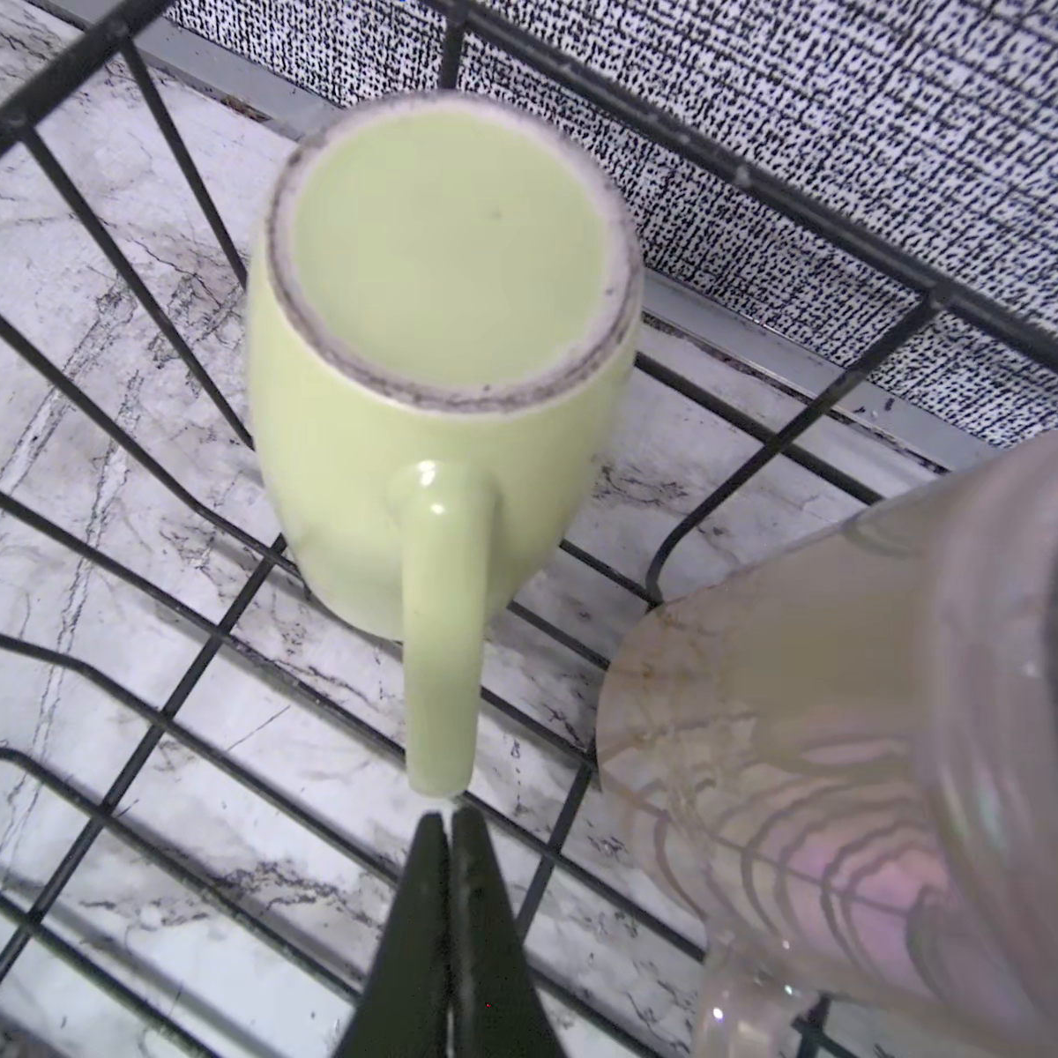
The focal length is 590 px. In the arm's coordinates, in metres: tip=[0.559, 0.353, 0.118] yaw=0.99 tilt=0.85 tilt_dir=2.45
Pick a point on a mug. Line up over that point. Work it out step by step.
Mug: at (430, 276)
Going straight down, the gripper lands at: (413, 809)
Error right in the image ≈ -0.008 m, ignoring height (the point only appears right of the landing spot because of the viewpoint)
Error up in the image ≈ 0.071 m
Image right, in the arm's axes = (cos(yaw), sin(yaw)) = (cos(0.99), sin(0.99)) = (0.549, 0.836)
Image up, in the arm's axes = (-sin(yaw), cos(yaw)) = (-0.836, 0.549)
Move = error right * image right + error up * image up = -0.008 * (0.549, 0.836) + 0.071 * (-0.836, 0.549) = (-0.064, 0.032) m
New position = tip + move = (0.559, 0.353) + (-0.064, 0.032) = (0.495, 0.385) m
Distance to move = sqrt((-0.064)^2 + 0.032^2) = 0.072 m
Lined up to begin with (within 0.02 m)? 0.072 >= 0.02, so no
